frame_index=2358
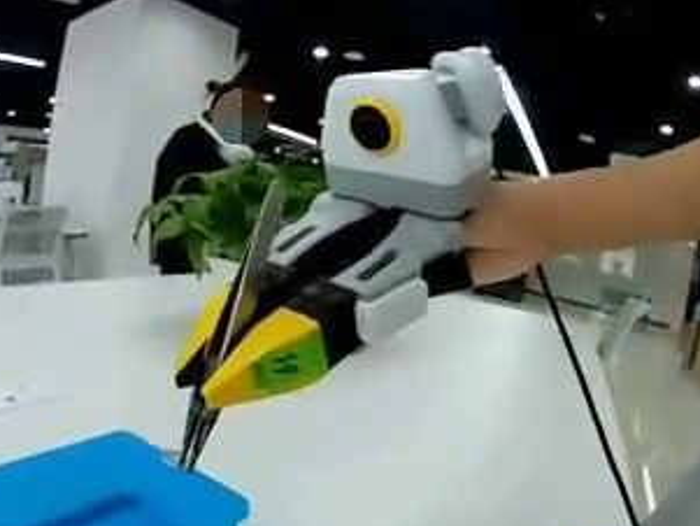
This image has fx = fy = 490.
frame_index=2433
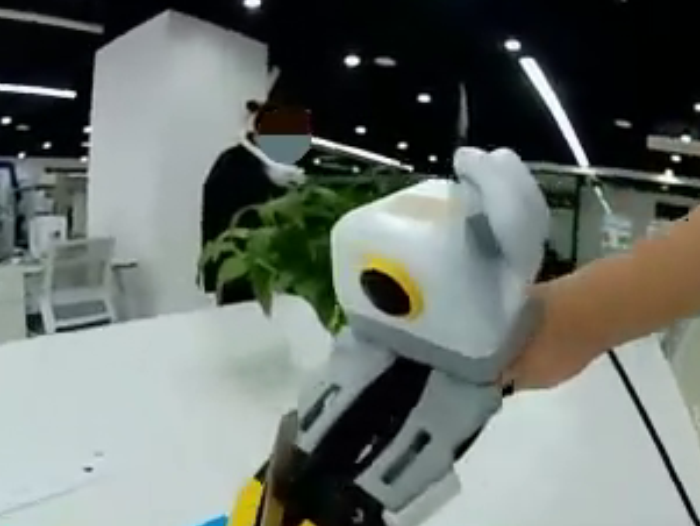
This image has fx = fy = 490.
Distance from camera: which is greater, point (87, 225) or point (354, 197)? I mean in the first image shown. point (87, 225)
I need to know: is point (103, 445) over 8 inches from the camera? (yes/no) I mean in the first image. yes
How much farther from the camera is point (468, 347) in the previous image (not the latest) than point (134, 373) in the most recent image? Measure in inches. 10.7 inches
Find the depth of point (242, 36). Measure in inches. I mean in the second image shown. about 144.6 inches
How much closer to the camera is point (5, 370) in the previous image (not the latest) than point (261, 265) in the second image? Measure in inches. 10.3 inches
